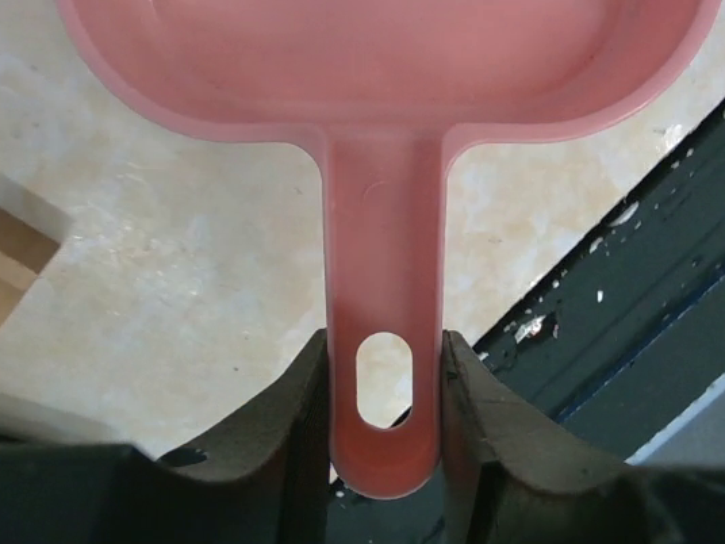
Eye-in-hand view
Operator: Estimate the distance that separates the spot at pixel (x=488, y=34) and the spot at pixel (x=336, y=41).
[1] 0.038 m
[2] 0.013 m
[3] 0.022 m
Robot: [1]
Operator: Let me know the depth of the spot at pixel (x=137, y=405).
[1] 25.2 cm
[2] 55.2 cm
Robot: [1]
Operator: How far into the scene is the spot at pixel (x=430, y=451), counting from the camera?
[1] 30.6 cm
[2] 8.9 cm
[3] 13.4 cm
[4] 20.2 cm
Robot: [3]
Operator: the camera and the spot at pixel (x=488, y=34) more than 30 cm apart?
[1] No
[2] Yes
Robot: [1]
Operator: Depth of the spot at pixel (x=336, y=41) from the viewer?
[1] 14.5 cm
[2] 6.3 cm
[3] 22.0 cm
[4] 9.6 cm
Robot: [1]
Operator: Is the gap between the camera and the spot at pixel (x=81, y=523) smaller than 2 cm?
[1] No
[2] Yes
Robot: [1]
